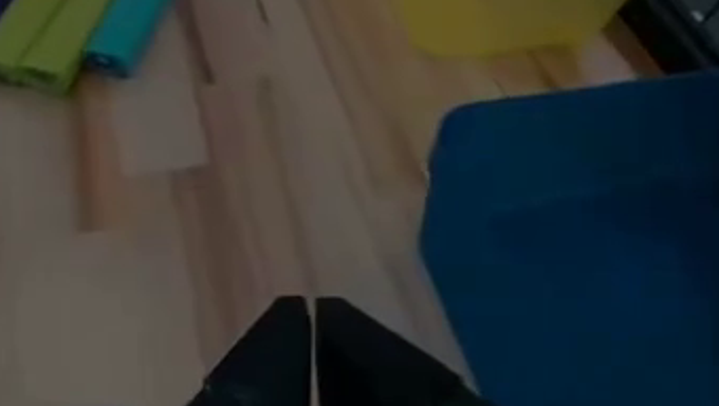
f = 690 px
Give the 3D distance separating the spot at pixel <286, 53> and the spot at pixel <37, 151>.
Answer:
approximately 13.8 cm
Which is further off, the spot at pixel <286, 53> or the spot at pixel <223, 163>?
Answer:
the spot at pixel <286, 53>
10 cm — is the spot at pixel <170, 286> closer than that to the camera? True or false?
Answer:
false
